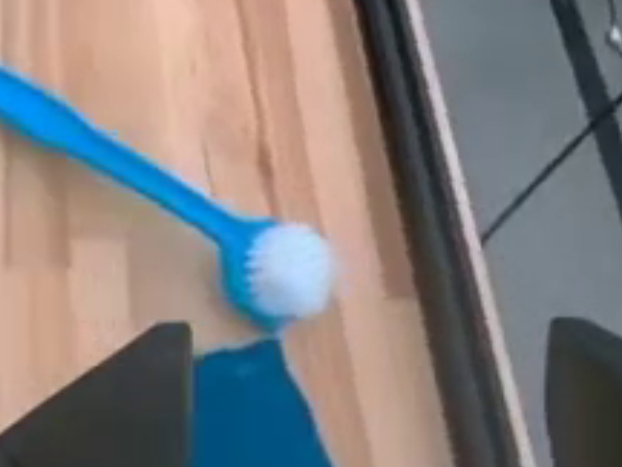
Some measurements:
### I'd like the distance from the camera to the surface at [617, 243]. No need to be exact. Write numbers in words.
One thousand six hundred eighty millimetres

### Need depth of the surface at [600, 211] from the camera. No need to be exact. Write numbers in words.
One thousand six hundred ninety-six millimetres

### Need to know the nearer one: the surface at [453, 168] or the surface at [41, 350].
The surface at [41, 350]

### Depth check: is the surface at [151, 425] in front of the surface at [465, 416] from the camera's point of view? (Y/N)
Y

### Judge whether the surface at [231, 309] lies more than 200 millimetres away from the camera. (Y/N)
Y

